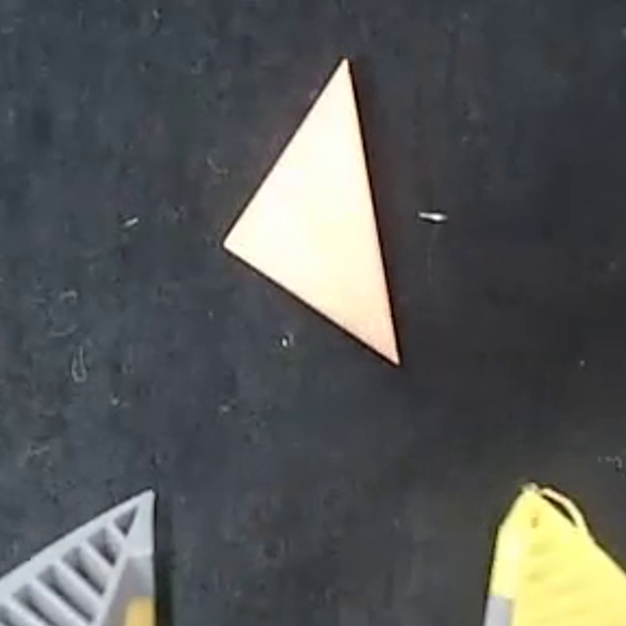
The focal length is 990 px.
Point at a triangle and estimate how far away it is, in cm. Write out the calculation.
Location: (320, 231)
Endpoints: (227, 236), (375, 211)
Span in pixels = √((375 - 227)² + (236 - 211)²) = 150 px
Physical span ≈ 2.5 cm
Distance from the camera = focal length × physical span / span in pixels = 990 × 2.5 / 150 = 16.5 cm
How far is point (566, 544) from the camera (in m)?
0.118
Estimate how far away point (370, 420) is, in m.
0.171
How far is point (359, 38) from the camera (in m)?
0.159
